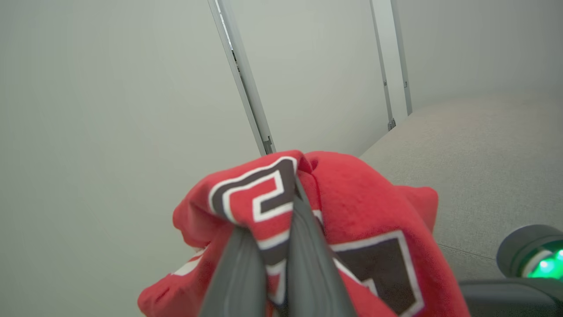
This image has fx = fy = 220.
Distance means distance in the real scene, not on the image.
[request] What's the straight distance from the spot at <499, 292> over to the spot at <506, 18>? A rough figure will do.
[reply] 1.26 metres.
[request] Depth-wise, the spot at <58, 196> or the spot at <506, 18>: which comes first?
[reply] The spot at <58, 196>.
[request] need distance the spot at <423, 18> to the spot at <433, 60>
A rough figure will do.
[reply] 0.21 metres.
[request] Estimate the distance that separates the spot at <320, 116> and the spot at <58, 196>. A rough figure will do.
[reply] 0.92 metres.
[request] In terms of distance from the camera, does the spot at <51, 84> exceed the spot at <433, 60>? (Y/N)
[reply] N.
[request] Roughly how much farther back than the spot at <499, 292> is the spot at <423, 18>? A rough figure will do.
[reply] 0.94 metres.
